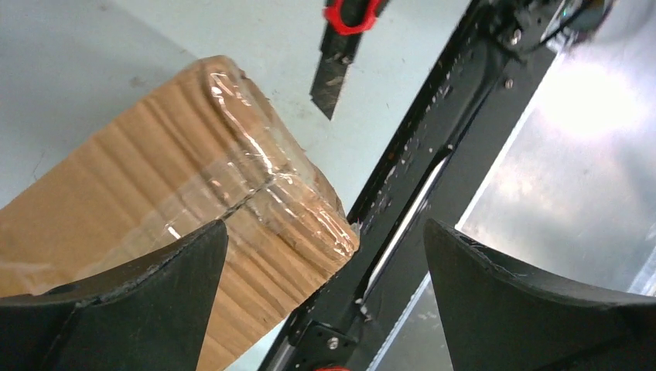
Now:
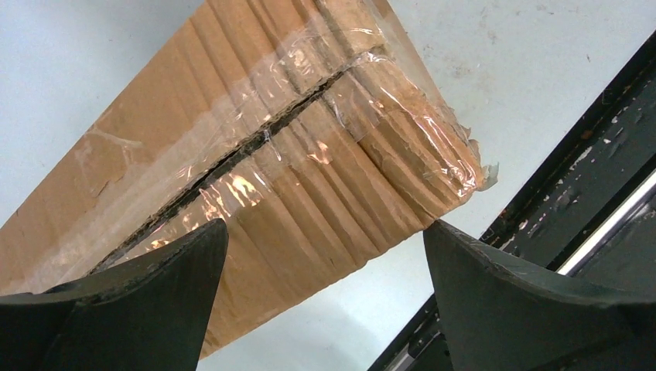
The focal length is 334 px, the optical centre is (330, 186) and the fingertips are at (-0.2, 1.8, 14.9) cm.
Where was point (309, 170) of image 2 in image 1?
[240, 259]
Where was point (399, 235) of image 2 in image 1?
[310, 290]
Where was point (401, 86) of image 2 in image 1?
[303, 193]
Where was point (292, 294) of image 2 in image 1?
[229, 355]
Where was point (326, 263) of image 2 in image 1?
[260, 322]
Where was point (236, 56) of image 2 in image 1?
[160, 176]
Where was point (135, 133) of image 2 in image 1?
[37, 255]
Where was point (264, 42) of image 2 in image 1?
[188, 164]
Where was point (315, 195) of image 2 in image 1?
[246, 276]
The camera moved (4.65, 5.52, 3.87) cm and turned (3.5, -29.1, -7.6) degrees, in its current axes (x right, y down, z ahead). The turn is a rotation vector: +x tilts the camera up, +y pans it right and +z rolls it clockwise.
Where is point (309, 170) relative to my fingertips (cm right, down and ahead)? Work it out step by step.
In image 1: (240, 259)
Lens distortion: small
Corrected for the turn = (240, 259) rotated by (-3.5, 29.1, 7.6) degrees = (402, 279)
Disparity in y = 279 - 170 = 109 px
Pixels from centre = 279 - 186 = 93 px
Depth = (focal length * move down - pixels from centre * move ahead) / disparity = (334 * 5.52 - 93 * 3.87) / 109 = (1843.68 - 359.91) / 109 = 1483.77 / 109 = 13.6 cm
Right of the camera = (x - centre x) * depth / focal length = (309 - 330) * 13.6 / 334 = -0.9 cm
Down from the camera = (y - centre y) * depth / focal length = (170 - 186) * 13.6 / 334 = -0.7 cm
Offset = (right, down, depth) - fingertips = (-0.9, -0.7, 13.6) - (-0.2, 1.8, 14.9) = (-0.7, -2.5, -1.3) cm
Would the fingertips close on that exact spot? no
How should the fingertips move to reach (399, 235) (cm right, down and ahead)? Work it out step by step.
In image 1: (310, 290)
Lens distortion: small
Corrected for the turn = (310, 290) rotated by (-3.5, 29.1, 7.6) degrees = (474, 333)
Disparity in y = 333 - 235 = 98 px
Pixels from centre = 333 - 186 = 147 px
Depth = (focal length * move down - pixels from centre * move ahead) / disparity = (334 * 5.52 - 147 * 3.87) / 98 = (1843.68 - 568.89) / 98 = 1274.79 / 98 = 13.0 cm
Right of the camera = (x - centre x) * depth / focal length = (399 - 330) * 13.0 / 334 = 2.7 cm
Down from the camera = (y - centre y) * depth / focal length = (235 - 186) * 13.0 / 334 = 1.9 cm
Offset = (right, down, depth) - fingertips = (2.7, 1.9, 13.0) - (-0.2, 1.8, 14.9) = (2.9, 0.1, -1.9) cm
Would the fingertips close on that exact spot? maybe
